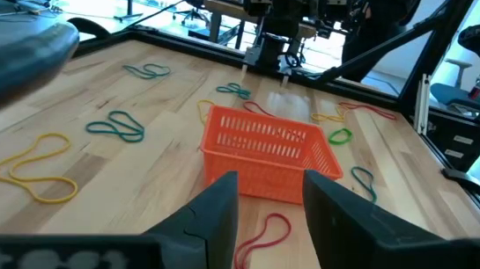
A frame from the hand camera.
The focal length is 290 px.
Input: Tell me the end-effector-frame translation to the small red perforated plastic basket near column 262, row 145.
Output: Right: 0.9 centimeters, then down: 9.5 centimeters, then forward: 27.2 centimeters.
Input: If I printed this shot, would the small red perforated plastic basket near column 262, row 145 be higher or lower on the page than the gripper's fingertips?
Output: Higher.
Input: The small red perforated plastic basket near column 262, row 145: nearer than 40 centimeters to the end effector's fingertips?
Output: Yes.
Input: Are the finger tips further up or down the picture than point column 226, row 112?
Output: Down.
